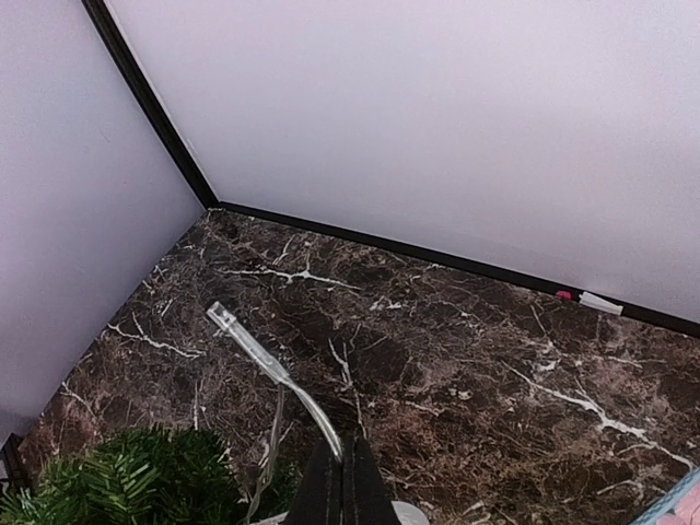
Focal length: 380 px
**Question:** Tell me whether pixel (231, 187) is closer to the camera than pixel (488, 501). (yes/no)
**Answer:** No

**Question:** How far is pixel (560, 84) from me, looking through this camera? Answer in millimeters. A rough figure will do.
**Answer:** Somewhere near 283 mm.

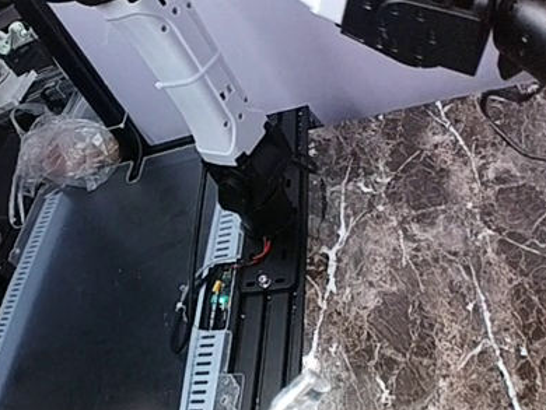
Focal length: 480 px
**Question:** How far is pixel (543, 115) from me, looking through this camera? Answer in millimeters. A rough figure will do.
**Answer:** Somewhere near 551 mm.

